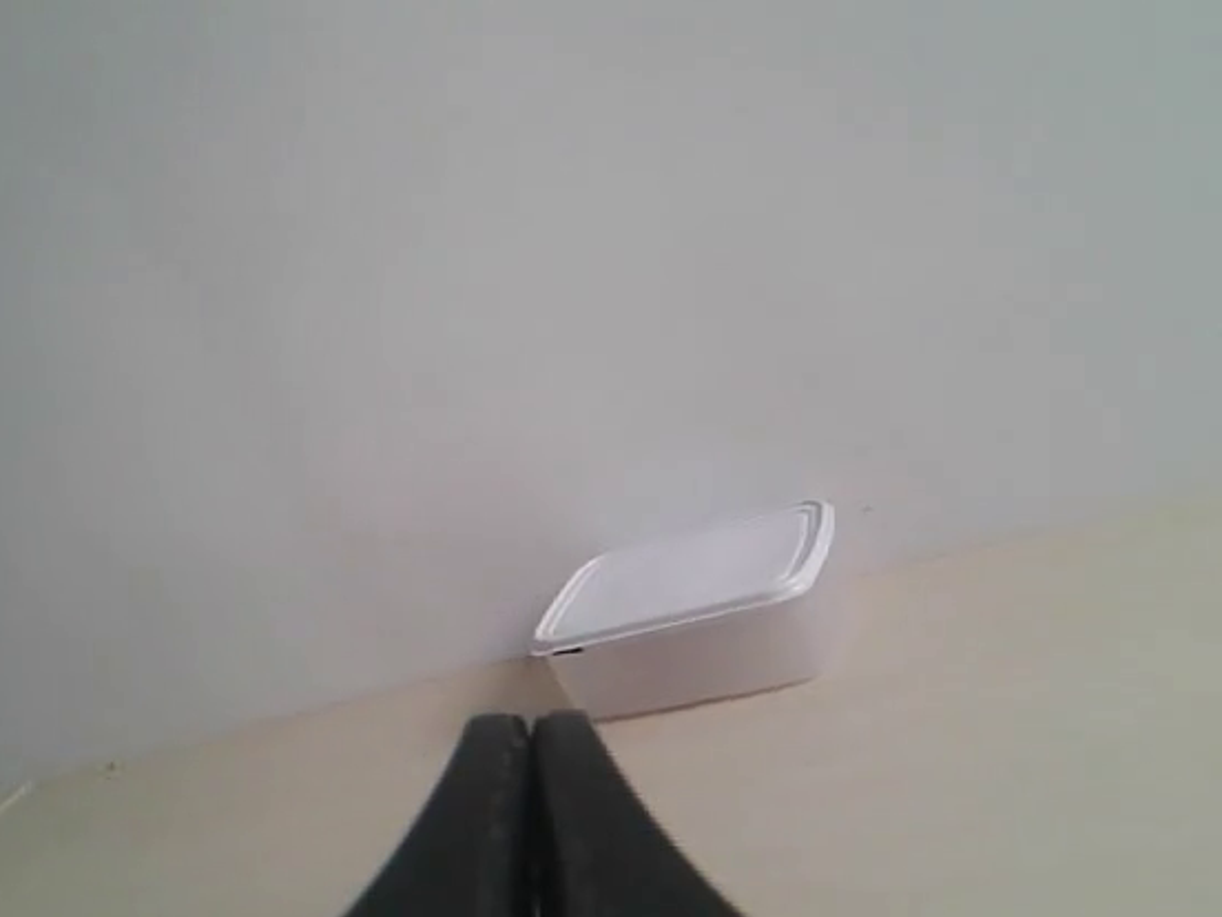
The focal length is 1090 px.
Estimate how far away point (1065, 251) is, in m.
0.596
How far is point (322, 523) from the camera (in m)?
0.857
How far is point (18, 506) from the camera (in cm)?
94.6
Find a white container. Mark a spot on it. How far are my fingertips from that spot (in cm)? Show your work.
Where the fingertips would meet: at (529, 795), depth ≈ 12.0 cm
White container: at (722, 610), depth ≈ 62.4 cm
Ahead = object depth − fingertip depth = 62.4 − 12.0 = 50.4 cm
Right of the fingertips ≈ 11.7 cm
Down from the fingertips ≈ 3.6 cm
Straight-line distance = √(ahead² + right² + down²) = √(50.4² + 11.7² + 3.6²) = 51.9 cm
